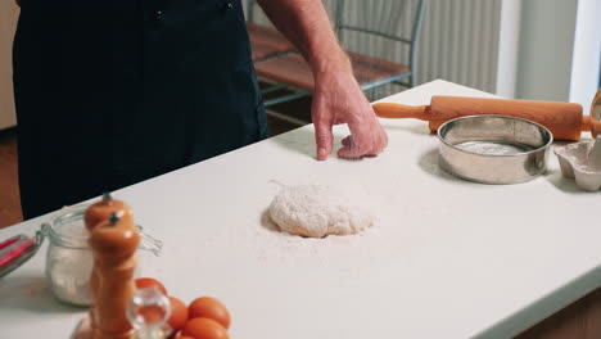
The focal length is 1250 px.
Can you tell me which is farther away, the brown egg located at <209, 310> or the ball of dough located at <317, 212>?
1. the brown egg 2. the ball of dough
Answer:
2
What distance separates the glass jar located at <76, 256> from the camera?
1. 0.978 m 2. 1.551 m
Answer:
2
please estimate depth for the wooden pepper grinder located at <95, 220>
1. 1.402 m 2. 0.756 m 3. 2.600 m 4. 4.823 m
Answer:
1
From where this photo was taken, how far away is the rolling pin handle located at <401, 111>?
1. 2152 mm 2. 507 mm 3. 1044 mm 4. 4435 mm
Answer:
1
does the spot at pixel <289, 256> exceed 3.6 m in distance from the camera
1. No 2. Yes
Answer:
1
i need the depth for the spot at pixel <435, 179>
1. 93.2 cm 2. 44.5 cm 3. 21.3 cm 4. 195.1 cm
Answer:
4
